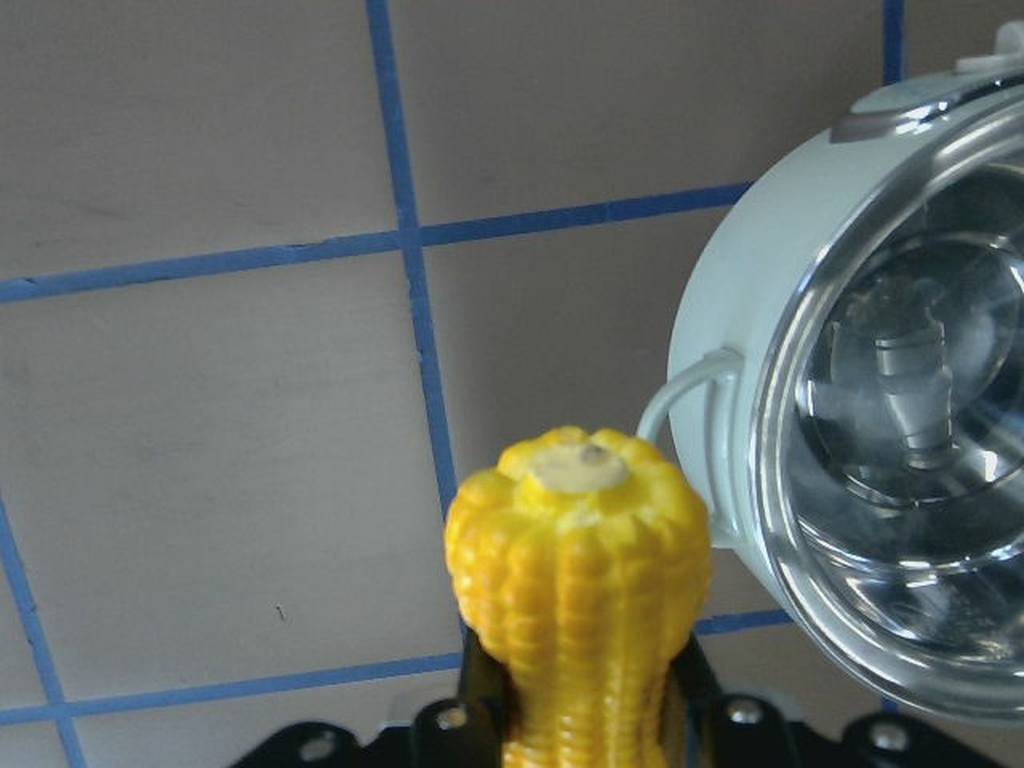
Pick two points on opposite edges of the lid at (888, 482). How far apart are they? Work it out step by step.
Physical size: about 18.9 cm
Edge pixels: (888, 183), (888, 693)
Size in the image = 693 - 183 = 510 px
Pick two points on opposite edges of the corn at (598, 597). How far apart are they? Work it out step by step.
Physical size: about 4.5 cm
Edge pixels: (456, 597), (704, 597)
Size in the image = 704 - 456 = 248 px
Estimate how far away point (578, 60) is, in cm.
34.6
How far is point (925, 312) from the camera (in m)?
0.338
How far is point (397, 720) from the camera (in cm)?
11.8
